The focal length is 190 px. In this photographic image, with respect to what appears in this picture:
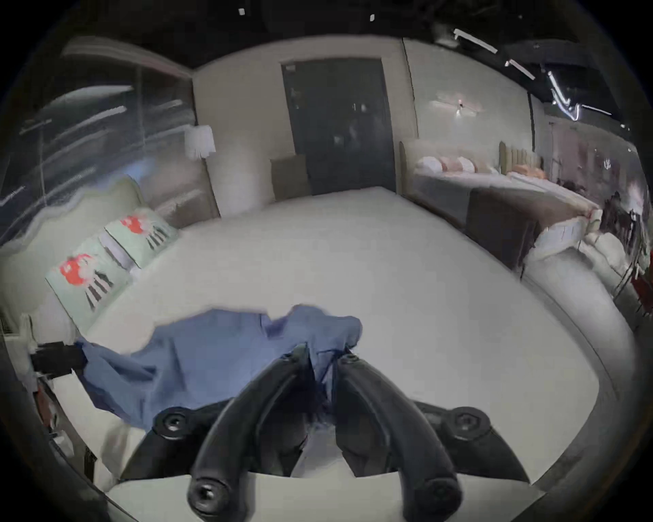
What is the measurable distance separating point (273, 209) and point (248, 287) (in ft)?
2.663

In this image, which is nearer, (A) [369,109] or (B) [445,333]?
(B) [445,333]

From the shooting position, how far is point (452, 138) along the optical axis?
2.322 meters

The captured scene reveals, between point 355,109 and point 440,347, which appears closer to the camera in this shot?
point 440,347

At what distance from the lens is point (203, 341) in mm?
296

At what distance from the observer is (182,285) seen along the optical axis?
1.736 ft

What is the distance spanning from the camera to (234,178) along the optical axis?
2.487 metres

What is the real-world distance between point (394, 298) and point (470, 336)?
0.168 meters

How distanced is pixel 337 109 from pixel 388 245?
8.686 feet

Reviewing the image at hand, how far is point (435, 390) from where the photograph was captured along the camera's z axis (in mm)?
200

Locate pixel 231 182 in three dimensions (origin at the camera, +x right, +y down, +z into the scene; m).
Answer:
(-1.418, -1.187, 2.509)

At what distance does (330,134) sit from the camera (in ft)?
7.733

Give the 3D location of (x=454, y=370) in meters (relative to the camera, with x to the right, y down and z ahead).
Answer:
(0.189, 0.160, 0.214)

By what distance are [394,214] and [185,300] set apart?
83.2 cm

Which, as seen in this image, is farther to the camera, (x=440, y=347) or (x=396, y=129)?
(x=396, y=129)

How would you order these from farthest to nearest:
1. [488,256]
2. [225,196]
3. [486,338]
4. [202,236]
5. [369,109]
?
1. [225,196]
2. [369,109]
3. [202,236]
4. [488,256]
5. [486,338]

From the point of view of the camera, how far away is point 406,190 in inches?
106.13

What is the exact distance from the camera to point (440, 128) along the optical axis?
226.2 cm

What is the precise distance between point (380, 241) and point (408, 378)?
42.9cm

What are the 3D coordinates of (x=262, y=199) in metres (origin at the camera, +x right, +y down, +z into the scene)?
(-0.961, -0.938, 2.687)

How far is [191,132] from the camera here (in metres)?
1.451

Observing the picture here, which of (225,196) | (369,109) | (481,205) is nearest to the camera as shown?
(481,205)

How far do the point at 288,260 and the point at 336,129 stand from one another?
2.586 m
